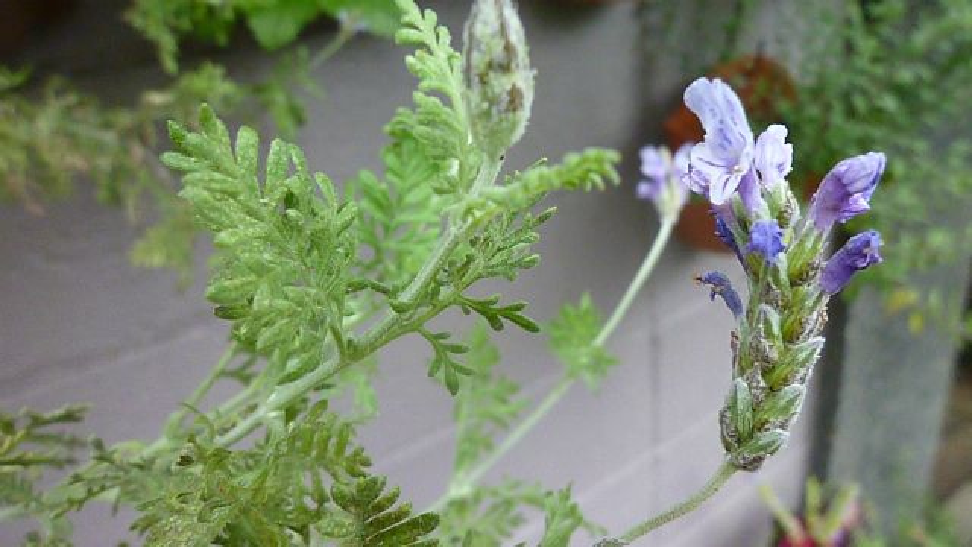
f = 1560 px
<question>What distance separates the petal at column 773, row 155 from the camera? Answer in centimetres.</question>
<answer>It's 16.9 centimetres away.</answer>
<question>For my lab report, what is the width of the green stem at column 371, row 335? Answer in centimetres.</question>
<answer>Just about 0.2 centimetres.</answer>
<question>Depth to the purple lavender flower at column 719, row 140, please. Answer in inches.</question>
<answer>6.7 inches or so.</answer>
